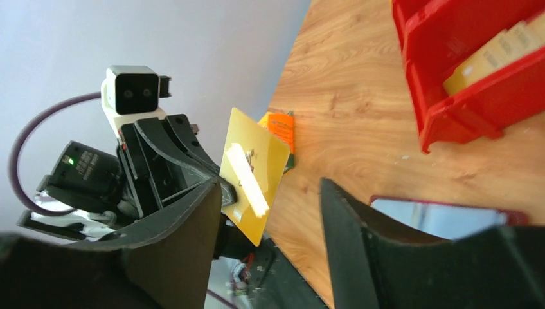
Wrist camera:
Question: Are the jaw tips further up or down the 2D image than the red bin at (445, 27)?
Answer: Down.

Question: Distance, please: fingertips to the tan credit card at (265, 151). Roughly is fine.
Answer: Roughly 3 cm.

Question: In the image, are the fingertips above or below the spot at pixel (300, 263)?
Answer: Above.

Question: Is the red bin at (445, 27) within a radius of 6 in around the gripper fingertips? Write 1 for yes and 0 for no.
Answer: 0

